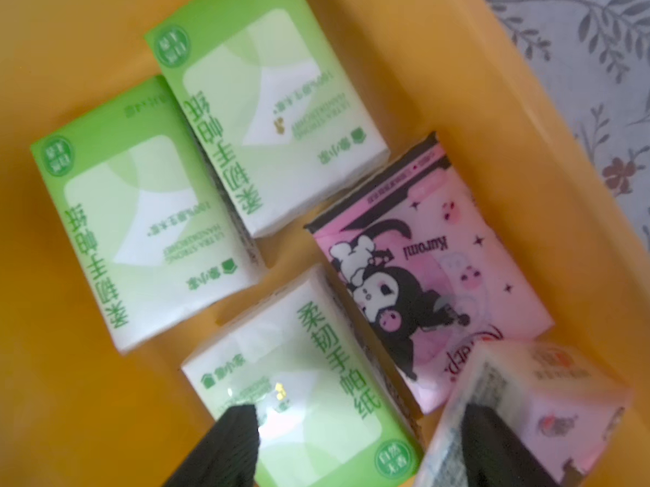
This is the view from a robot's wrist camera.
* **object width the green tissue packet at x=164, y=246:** 1.9 inches
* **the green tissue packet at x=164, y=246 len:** 2.7 inches
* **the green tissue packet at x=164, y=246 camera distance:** 4.7 inches
